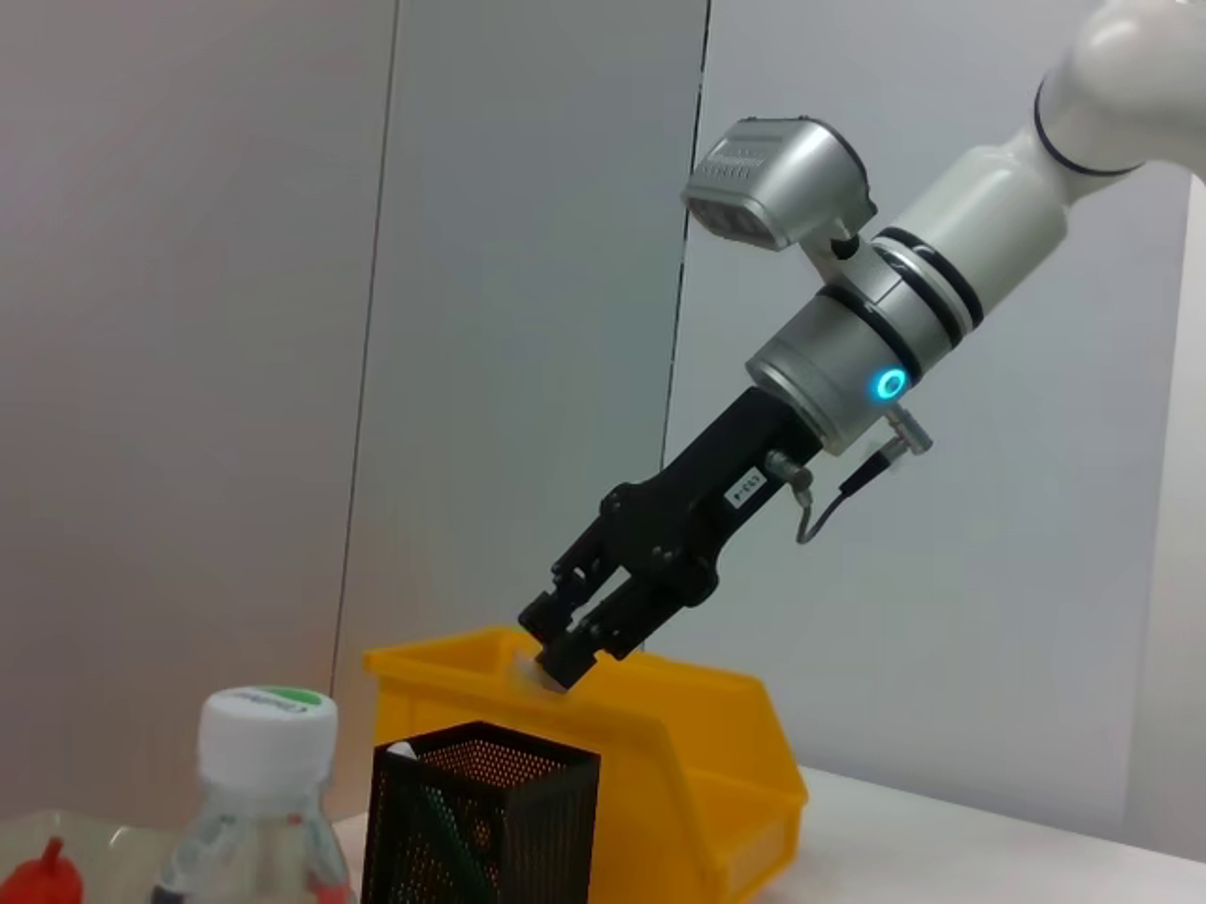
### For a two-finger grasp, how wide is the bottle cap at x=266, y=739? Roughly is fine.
3 cm

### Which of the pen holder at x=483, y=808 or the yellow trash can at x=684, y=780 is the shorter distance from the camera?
the pen holder

